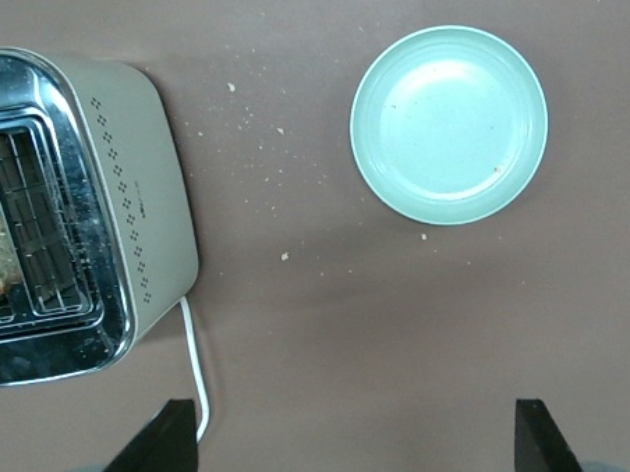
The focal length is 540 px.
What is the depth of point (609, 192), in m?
0.587
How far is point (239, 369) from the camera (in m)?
0.612
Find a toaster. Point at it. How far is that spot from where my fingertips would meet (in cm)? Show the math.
Where the fingertips would meet: pixel (357, 410), depth: about 16.4 cm
Toaster: pixel (63, 137), depth: about 37.9 cm
Ahead = object depth - fingertip depth = 37.9 - 16.4 = 21.5 cm
Right of the fingertips: about -22.2 cm
Down from the fingertips: about -11.1 cm
Total distance = sqrt(ahead^2 + right^2 + down^2) = sqrt(21.5^2 + (-22.2)^2 + (-11.1)^2) = 32.8 cm
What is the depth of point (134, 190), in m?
0.441
